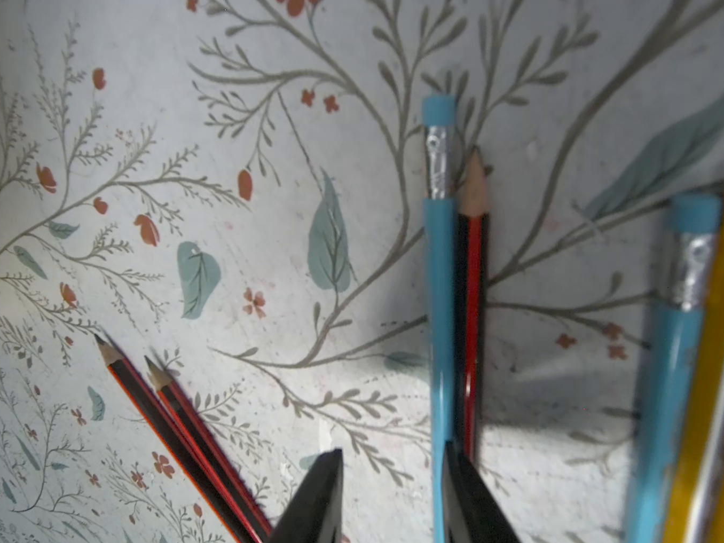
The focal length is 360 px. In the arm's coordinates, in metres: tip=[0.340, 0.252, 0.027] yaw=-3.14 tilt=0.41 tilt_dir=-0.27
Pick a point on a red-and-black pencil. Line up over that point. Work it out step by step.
Red-and-black pencil: at (163, 425)
Where the gripper would land: (422, 421)
Gap right in the picture ≈ -0.124 m
Gap up in the picture ≈ -0.043 m
Picture right, in the arm's axes = (cos(yaw), sin(yaw)) = (cos(-3.14), sin(-3.14)) = (-1.000, -0.002)
Picture up, in the arm's axes = (-sin(yaw), cos(yaw)) = (0.002, -1.000)
Move = gap right × picture right + gap up × picture up = -0.124 × (-1.000, -0.002) + (-0.043) × (0.002, -1.000) = (0.124, 0.043) m
Goal = tip + move = (0.340, 0.252) + (0.124, 0.043) = (0.464, 0.295) m
Distance to move = √(0.124² + 0.043²) = 0.131 m
Already lined up (within 0.02 m)? 0.131 ≥ 0.02, so no
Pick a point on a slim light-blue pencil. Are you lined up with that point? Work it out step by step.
Slim light-blue pencil: at (694, 216)
Where the gripper would land: (422, 421)
Gap right in the picture ≈ 0.051 m
Gap up in the picture ≈ 0.067 m
Picture right, in the arm's axes = (cos(yaw), sin(yaw)) = (cos(-3.14), sin(-3.14)) = (-1.000, -0.002)
Picture up, in the arm's axes = (-sin(yaw), cos(yaw)) = (0.002, -1.000)
Move = gap right × picture right + gap up × picture up = 0.051 × (-1.000, -0.002) + 0.067 × (0.002, -1.000) = (-0.051, -0.067) m
Goal = tip + move = (0.340, 0.252) + (-0.051, -0.067) = (0.289, 0.185) m
Distance to move = √((-0.051)² + (-0.067)²) = 0.084 m
Lined up (within 0.02 m)? 0.084 ≥ 0.02, so no
